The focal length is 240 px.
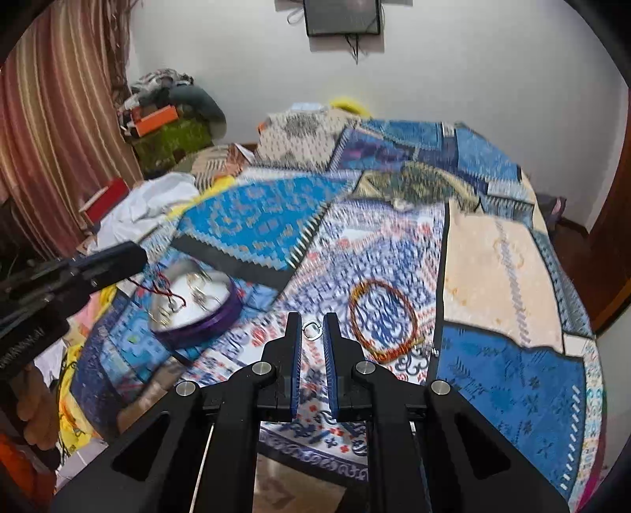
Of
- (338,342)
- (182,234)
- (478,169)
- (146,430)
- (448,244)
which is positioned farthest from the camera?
(478,169)

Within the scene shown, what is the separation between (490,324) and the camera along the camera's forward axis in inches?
6.34

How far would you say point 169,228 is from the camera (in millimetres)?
357

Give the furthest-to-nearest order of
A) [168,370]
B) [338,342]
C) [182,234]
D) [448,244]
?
[182,234]
[448,244]
[168,370]
[338,342]

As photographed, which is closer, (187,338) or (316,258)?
(187,338)

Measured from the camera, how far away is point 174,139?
1.261 metres

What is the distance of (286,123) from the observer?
595 mm

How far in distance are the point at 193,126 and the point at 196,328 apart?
1679 millimetres

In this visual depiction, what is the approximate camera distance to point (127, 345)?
21.8 cm

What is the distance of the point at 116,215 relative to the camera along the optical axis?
2.223 feet

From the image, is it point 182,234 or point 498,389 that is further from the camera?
point 182,234

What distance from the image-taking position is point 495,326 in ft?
0.518

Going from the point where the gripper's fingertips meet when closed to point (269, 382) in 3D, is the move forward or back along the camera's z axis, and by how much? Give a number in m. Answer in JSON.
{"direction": "back", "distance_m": 0.055}

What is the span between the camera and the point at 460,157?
1.719 ft

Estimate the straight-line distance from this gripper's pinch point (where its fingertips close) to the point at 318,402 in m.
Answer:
0.055

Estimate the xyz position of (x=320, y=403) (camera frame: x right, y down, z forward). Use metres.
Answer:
(0.008, 0.091, 0.138)

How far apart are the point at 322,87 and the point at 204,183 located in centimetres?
91.1

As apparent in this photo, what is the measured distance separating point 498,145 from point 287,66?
1.371m

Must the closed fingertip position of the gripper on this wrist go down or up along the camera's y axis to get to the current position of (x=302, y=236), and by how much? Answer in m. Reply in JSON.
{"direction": "up", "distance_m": 0.068}

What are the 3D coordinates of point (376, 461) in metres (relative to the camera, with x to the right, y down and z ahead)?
(0.017, 0.049, 0.043)

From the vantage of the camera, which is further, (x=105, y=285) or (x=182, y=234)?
(x=182, y=234)

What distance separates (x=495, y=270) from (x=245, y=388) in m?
0.286

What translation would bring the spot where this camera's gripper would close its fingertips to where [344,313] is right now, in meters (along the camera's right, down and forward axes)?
(0.028, 0.005, 0.057)

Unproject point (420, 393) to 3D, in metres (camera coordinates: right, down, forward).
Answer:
(0.037, 0.043, 0.065)

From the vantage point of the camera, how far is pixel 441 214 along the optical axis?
258mm

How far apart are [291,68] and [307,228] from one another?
138.0 centimetres

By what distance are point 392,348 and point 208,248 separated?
10.19 inches
